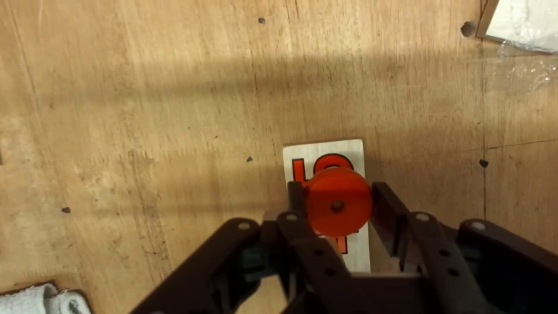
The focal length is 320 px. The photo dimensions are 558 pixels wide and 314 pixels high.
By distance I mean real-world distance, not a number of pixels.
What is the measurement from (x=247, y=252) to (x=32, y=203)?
216 mm

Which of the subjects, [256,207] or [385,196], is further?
[256,207]

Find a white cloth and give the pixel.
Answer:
[24,302]

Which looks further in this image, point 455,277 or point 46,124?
point 46,124

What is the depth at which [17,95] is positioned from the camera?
0.223 m

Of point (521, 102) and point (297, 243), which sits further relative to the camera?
point (521, 102)

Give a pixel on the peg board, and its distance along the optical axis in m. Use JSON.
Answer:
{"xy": [358, 257], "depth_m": 0.232}

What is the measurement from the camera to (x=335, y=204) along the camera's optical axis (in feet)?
0.531

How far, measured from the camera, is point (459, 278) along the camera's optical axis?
0.281 ft

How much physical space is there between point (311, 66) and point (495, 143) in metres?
0.135

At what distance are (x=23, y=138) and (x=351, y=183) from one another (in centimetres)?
23.2

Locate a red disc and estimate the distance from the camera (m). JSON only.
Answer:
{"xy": [341, 194], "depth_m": 0.159}

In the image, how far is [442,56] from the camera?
208 mm

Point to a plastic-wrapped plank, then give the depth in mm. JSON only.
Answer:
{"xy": [525, 21], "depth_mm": 172}

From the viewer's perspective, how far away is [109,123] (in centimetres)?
22.5

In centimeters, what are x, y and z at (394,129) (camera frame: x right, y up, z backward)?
(7.8, 2.0, -21.8)

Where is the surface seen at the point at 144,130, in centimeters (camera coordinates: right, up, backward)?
(-9.6, 2.0, -22.5)

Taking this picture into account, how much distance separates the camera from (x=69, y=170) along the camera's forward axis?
9.16 inches

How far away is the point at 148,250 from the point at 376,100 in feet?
0.656

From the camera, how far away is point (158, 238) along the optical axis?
24.1 centimetres

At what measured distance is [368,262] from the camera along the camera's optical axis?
0.233m
